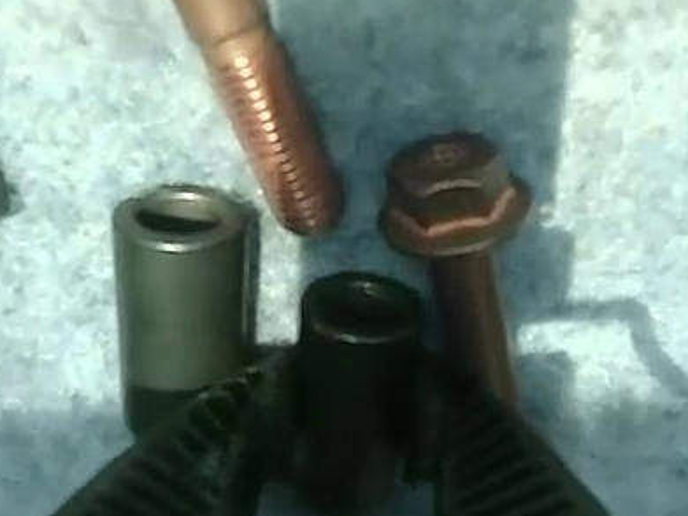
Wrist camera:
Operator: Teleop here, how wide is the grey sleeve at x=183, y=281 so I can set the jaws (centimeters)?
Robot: 1.8
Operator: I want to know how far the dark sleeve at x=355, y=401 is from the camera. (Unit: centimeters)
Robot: 10.9
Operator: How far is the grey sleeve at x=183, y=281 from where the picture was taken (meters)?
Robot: 0.101
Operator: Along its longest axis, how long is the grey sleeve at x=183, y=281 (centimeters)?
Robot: 3.1
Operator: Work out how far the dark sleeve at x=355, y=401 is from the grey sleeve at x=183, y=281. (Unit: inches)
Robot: 1.1
